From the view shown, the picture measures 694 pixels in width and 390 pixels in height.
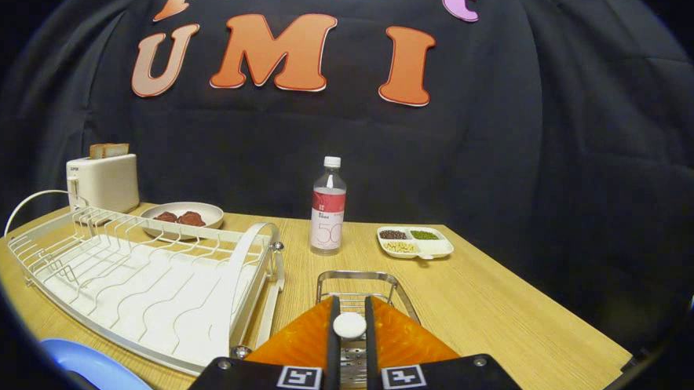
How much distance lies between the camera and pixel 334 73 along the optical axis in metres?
0.60

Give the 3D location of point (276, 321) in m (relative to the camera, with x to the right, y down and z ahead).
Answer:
(-0.080, 0.163, 0.249)

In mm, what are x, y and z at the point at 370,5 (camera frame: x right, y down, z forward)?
(67, -639, 551)

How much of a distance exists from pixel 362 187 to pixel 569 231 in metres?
0.65

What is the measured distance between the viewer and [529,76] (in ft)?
1.99

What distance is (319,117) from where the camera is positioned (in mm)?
631

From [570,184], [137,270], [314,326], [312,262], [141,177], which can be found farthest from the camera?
[141,177]

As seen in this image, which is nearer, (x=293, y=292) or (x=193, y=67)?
(x=293, y=292)

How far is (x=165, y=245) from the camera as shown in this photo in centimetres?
36.5

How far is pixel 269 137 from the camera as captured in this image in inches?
25.07

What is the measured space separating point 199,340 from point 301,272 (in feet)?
0.65

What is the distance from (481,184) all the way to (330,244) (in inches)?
20.62

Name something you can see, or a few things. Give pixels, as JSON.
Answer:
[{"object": "white wire dish rack", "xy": [147, 282]}]

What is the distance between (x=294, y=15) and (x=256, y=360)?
0.82 meters

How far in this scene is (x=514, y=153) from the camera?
26.48 inches

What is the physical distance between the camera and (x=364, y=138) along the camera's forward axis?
2.134 ft

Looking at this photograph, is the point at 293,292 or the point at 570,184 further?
the point at 570,184

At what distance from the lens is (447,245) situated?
472 millimetres
